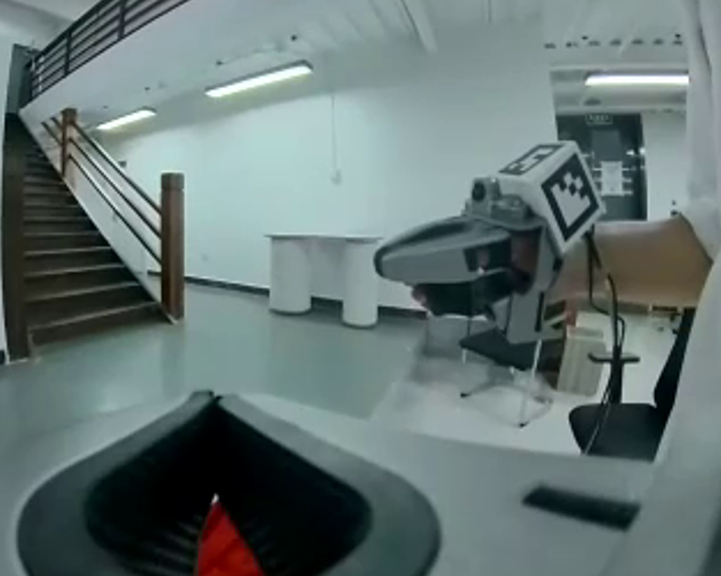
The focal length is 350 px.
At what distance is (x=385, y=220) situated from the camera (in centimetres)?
336.2

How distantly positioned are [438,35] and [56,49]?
5099mm

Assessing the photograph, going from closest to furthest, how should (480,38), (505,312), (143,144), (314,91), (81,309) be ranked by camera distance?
(505,312) < (81,309) < (480,38) < (314,91) < (143,144)

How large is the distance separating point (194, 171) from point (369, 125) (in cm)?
227.4

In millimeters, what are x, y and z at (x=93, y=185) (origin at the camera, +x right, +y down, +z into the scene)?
(-2740, -1051, 2787)

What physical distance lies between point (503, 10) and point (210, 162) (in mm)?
3445

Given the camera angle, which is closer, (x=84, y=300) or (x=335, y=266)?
(x=84, y=300)

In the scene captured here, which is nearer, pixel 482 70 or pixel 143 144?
pixel 482 70

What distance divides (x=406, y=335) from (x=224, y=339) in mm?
1450

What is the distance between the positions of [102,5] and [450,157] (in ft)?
14.238

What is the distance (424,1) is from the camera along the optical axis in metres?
2.341

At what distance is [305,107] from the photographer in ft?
10.961

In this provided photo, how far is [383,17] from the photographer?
2.606m

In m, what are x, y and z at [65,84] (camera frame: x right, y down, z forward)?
(-3.422, -2.519, 2.706)

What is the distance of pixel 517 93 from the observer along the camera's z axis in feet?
9.230

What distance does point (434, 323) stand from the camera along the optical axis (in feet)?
10.801

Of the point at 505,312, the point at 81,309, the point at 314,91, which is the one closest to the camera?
the point at 505,312

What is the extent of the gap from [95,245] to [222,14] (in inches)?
96.03

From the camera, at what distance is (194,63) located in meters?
2.665

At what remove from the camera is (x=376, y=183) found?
3.318 m

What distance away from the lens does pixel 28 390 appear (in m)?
1.209

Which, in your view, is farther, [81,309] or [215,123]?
[215,123]

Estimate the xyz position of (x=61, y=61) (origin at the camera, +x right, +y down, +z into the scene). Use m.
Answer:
(-3.848, -3.144, 2.868)
